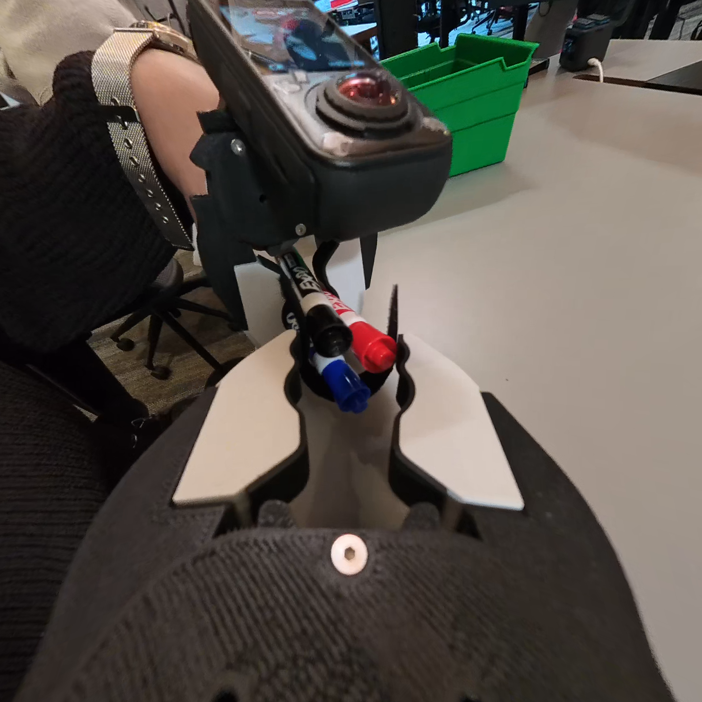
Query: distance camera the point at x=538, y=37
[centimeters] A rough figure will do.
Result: Roughly 203 centimeters from the viewpoint.
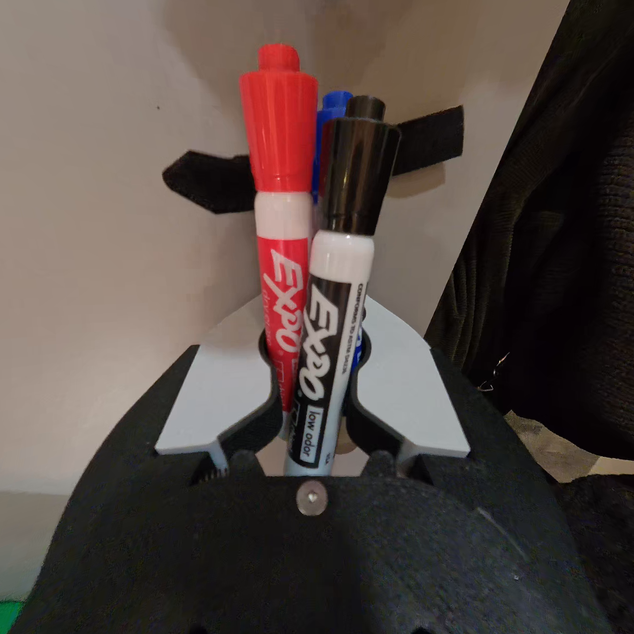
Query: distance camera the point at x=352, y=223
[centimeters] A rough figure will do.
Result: Roughly 6 centimeters from the viewpoint.
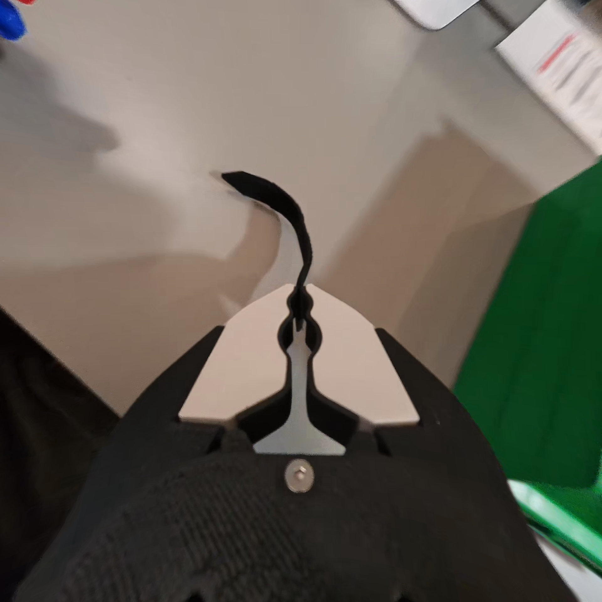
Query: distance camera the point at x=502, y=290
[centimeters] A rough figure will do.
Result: Roughly 22 centimeters from the viewpoint.
